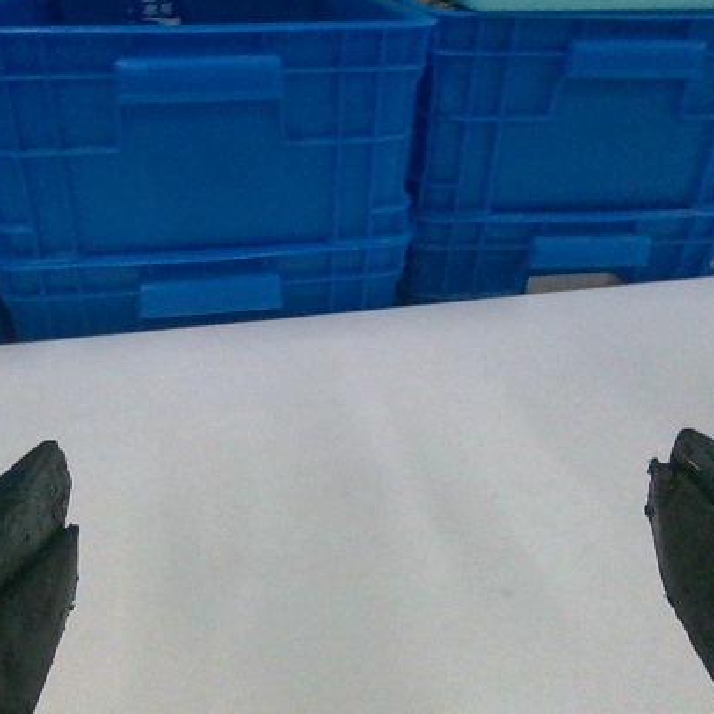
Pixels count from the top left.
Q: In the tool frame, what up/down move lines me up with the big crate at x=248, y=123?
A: The up/down move of the end effector in its own frame that lines it up with the big crate at x=248, y=123 is 7 centimeters down.
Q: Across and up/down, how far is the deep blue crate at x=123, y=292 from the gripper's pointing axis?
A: The gripper should go 14 centimeters left and 19 centimeters down.
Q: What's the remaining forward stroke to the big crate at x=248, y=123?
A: Roughly 40 centimeters ahead of the tips.
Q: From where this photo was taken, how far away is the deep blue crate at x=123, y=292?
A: Close to 52 centimeters.
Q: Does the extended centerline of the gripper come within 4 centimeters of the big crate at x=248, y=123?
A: No.
